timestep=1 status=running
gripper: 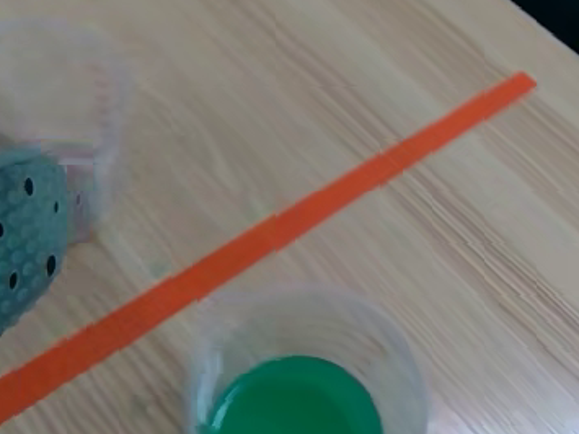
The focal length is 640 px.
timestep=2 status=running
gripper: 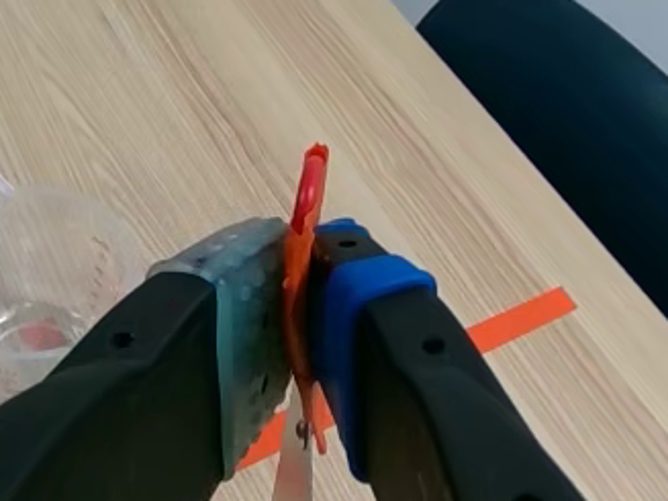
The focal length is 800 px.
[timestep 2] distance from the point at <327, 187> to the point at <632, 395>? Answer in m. 0.244 meters.
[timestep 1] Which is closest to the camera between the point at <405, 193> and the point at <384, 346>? The point at <384, 346>.
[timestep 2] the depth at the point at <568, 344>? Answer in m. 0.523 meters.
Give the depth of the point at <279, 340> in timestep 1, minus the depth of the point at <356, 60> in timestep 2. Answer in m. -0.349 meters.
